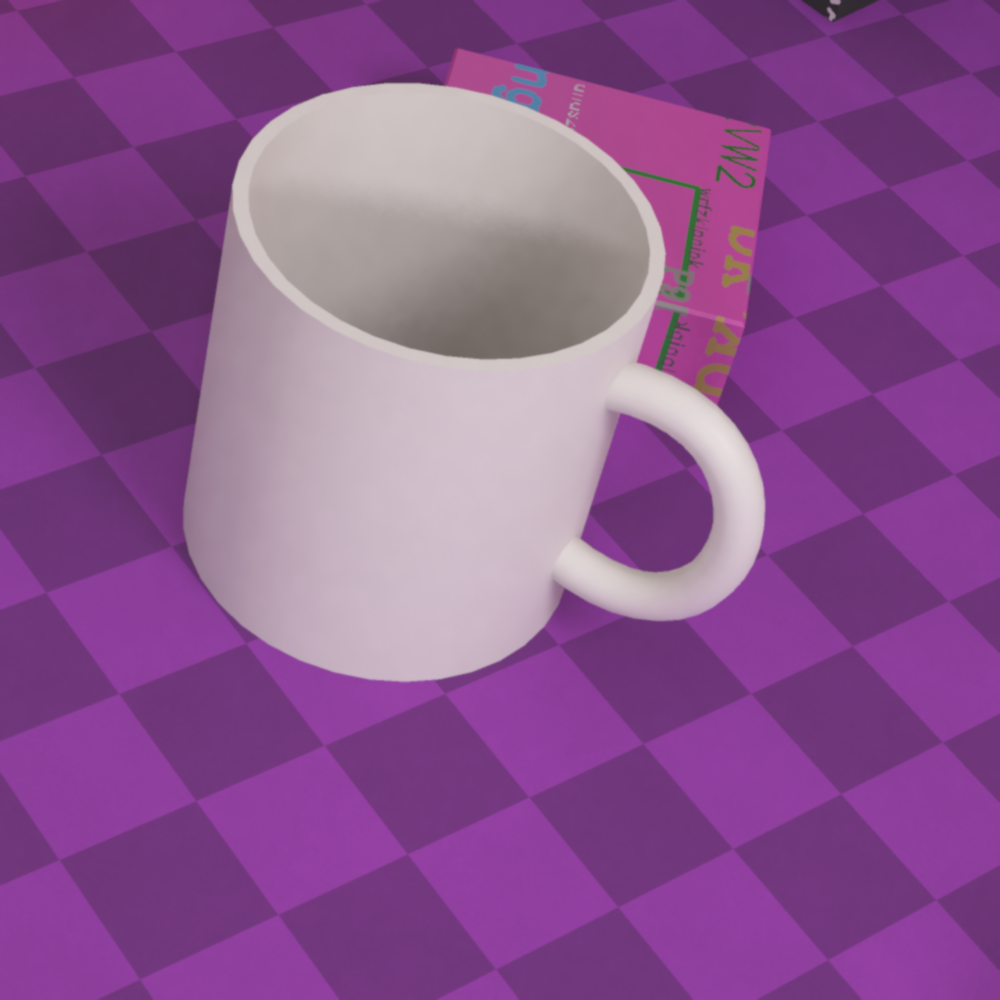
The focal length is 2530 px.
From the lens, the mug at (421, 455) is about eighteen inches away.
From the lens, the surface at (430, 178) is about twenty-one inches away.
From the lens, the surface at (478, 226) is about twenty-one inches away.
From the lens, the surface at (842, 947) is about nineteen inches away.
From the lens, the surface at (618, 809) is about twenty inches away.
From the lens, the surface at (608, 322) is about twenty inches away.
